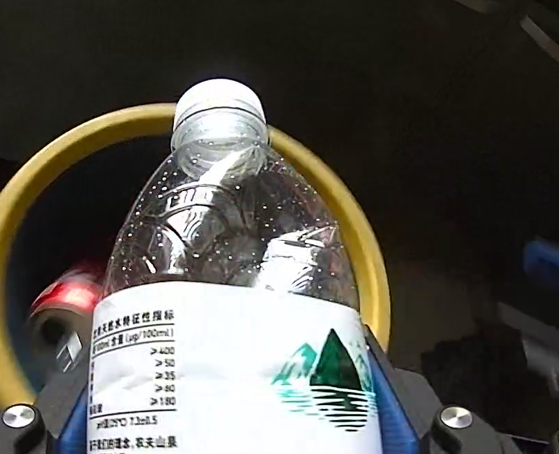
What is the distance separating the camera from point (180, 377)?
0.07 metres

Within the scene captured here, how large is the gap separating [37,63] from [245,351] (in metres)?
0.68

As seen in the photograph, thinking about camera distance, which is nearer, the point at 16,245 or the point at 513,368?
the point at 16,245

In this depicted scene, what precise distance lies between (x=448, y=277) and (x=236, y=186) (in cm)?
100.3

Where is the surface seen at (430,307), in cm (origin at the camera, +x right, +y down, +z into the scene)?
(36.1, 18.8, 95.3)

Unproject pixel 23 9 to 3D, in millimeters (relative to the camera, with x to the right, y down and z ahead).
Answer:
(-359, -317, 470)

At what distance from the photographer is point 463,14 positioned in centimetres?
42.9

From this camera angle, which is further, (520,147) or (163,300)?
(520,147)

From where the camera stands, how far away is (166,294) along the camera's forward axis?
0.267 feet

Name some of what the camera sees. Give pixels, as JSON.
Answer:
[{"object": "clear plastic water bottle", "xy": [233, 399]}]

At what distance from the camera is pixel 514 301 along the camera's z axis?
0.92 metres

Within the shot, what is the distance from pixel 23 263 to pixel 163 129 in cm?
11.9

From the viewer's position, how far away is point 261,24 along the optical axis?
49.5cm

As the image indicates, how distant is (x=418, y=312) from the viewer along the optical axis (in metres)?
0.94

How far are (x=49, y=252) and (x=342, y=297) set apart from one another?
0.20 m

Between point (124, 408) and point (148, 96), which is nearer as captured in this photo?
point (124, 408)

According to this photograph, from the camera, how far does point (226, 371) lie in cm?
7.4

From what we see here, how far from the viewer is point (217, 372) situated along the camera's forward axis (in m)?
0.07
